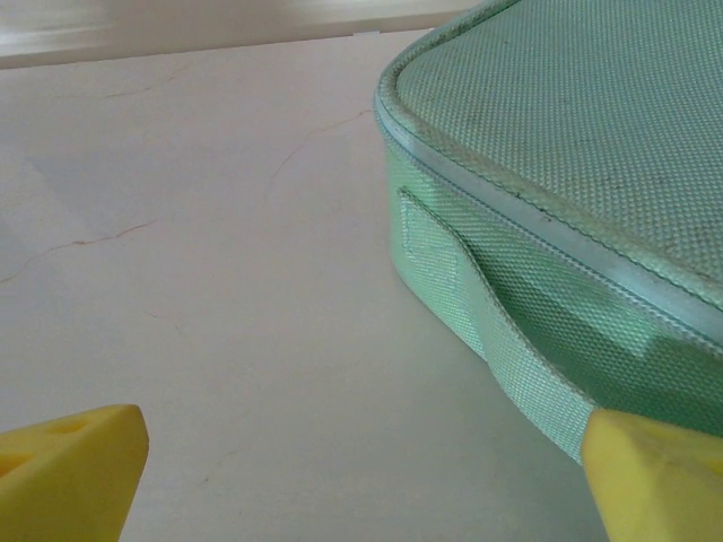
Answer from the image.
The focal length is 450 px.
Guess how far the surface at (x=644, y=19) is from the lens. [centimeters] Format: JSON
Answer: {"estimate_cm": 15.0}
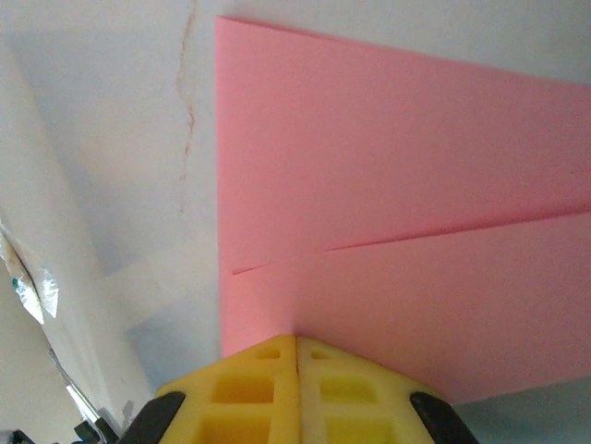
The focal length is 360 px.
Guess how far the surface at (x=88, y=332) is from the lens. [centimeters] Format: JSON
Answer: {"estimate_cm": 30.0}
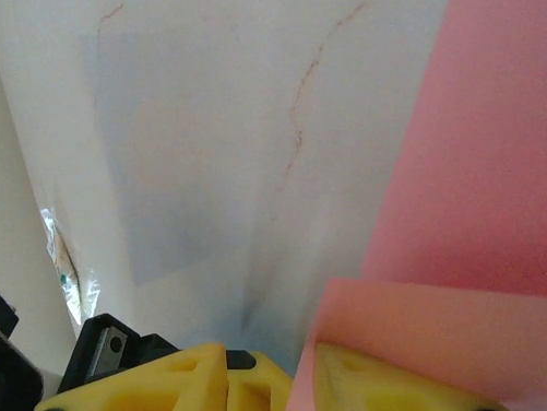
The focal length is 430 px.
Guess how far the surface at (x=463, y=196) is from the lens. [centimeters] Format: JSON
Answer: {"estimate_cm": 8.6}
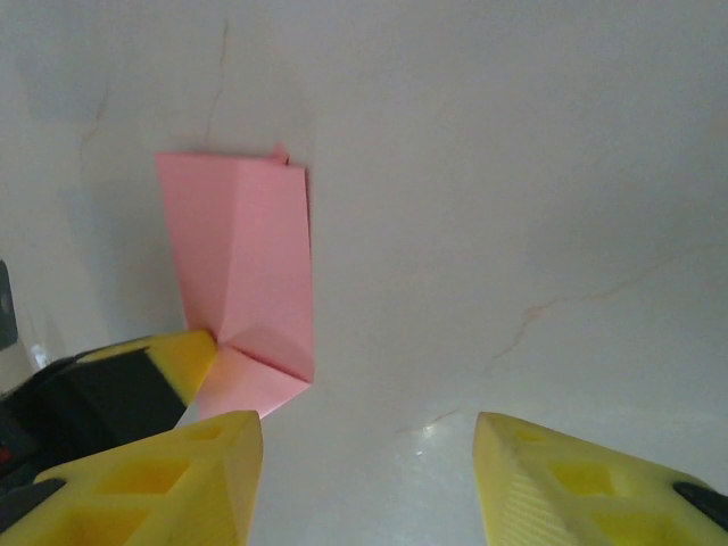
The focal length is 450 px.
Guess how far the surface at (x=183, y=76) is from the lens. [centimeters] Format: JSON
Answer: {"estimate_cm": 21.3}
